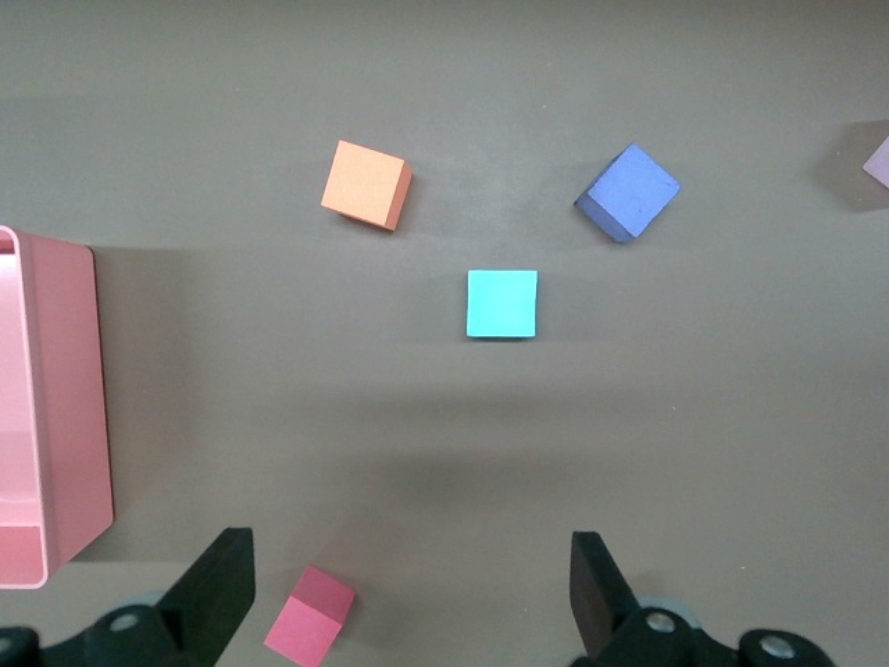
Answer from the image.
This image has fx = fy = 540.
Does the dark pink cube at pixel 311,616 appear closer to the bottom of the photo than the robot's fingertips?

Yes.

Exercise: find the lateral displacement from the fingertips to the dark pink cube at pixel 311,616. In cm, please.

Roughly 12cm to the left for the dark pink cube at pixel 311,616.

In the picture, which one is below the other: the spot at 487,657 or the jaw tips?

In the picture, the spot at 487,657 is below the jaw tips.

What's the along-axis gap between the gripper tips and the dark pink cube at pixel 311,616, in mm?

Looks like 328mm.

